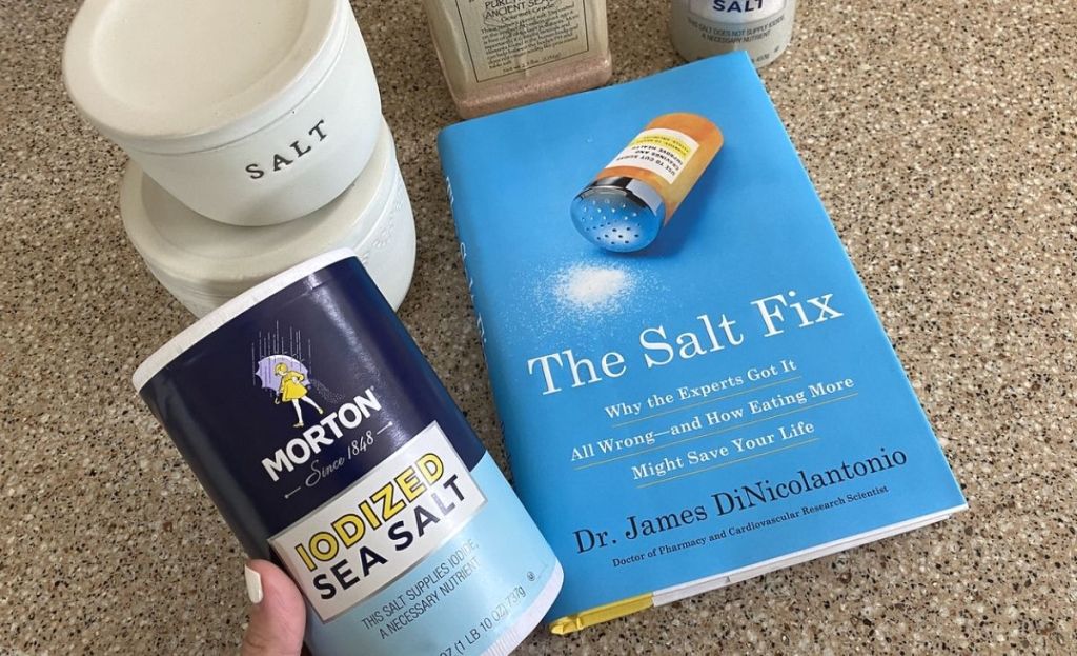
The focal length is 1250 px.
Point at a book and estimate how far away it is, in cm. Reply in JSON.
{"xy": [684, 355], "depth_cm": 49.9}
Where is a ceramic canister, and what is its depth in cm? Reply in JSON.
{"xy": [272, 249], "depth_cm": 46.9}
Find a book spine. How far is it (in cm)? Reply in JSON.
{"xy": [471, 262], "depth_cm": 53.3}
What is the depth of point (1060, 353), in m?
0.500
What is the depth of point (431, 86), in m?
0.605
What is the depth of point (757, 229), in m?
0.525
